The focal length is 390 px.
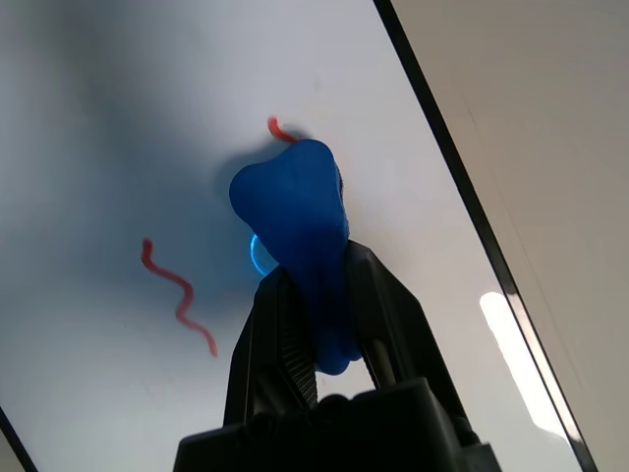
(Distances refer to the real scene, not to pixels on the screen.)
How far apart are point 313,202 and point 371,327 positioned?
49 millimetres

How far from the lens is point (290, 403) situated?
0.293ft

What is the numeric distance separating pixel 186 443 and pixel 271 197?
74 mm

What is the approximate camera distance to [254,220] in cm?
12.5

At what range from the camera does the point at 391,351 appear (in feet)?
0.266

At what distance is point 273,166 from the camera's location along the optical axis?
124 mm

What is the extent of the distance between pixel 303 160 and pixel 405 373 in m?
0.073

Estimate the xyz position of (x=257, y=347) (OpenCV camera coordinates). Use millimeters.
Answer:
(-12, 27, 92)

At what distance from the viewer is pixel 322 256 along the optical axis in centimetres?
12.2

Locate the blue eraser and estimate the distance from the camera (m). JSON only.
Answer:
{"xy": [290, 211], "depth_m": 0.122}

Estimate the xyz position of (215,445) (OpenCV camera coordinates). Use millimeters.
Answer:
(-16, 36, 66)

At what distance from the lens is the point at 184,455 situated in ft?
0.217

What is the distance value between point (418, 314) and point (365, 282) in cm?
1.6

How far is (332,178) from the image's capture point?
0.124m

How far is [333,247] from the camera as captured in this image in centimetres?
12.2
